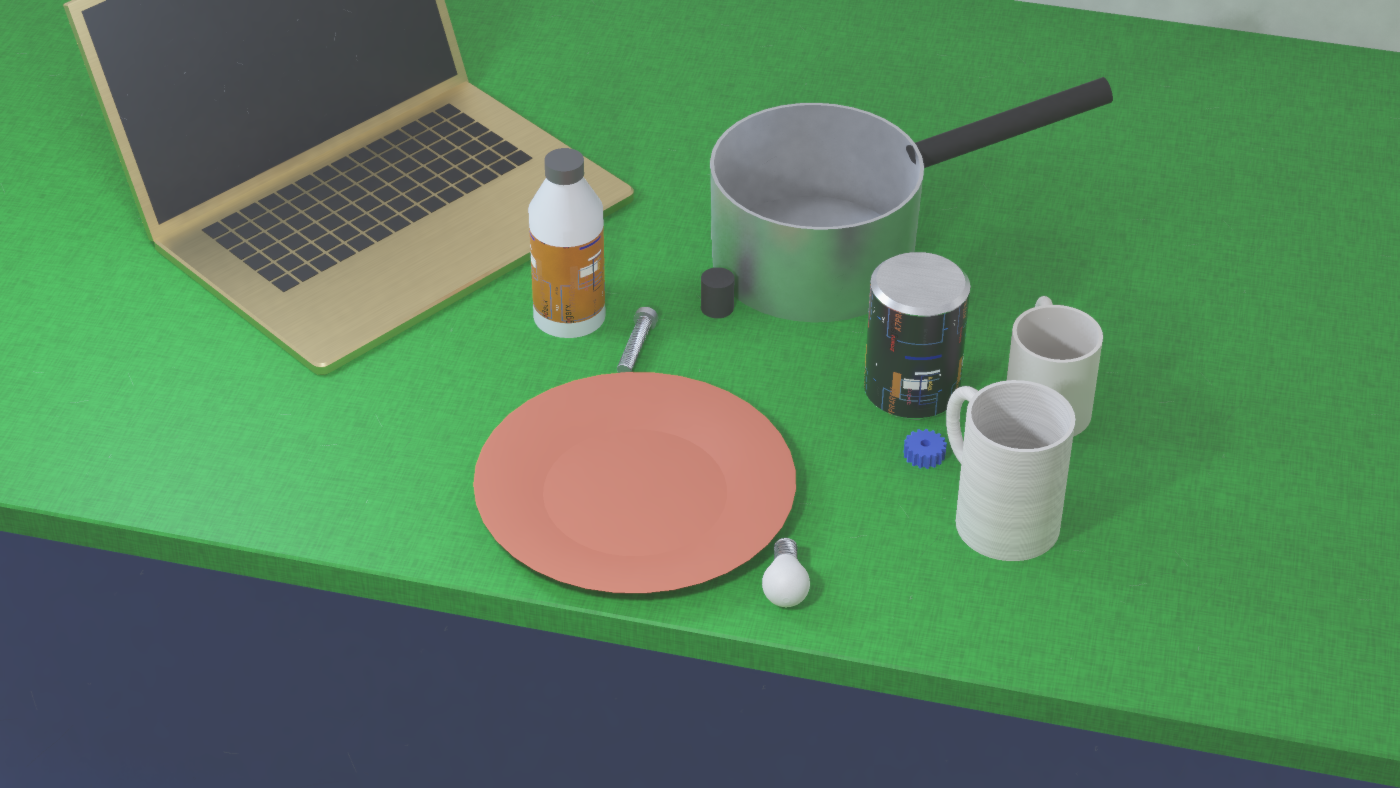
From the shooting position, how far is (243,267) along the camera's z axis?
2045 millimetres

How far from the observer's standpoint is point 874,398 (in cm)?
193.2

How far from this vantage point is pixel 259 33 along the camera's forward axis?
6.887 feet

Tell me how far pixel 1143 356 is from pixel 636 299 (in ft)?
1.33

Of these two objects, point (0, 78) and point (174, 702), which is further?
point (174, 702)

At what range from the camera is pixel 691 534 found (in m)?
1.83

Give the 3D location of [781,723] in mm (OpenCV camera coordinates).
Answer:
(91, 368, 2836)

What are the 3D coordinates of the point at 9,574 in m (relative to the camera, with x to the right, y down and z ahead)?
(-0.817, 0.214, 3.002)

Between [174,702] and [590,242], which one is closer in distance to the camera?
[590,242]

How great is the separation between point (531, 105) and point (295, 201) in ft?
0.81

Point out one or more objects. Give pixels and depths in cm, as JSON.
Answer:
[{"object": "mug", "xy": [1058, 354], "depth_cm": 194.0}, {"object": "cylinder", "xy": [717, 292], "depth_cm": 200.2}]

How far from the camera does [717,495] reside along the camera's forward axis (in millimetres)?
1860

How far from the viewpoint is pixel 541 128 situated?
2.21 m

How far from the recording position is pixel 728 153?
2.06 metres

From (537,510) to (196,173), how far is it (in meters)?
0.47

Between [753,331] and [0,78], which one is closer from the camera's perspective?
[753,331]

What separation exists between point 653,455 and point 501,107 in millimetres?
460

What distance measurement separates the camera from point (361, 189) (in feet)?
6.96
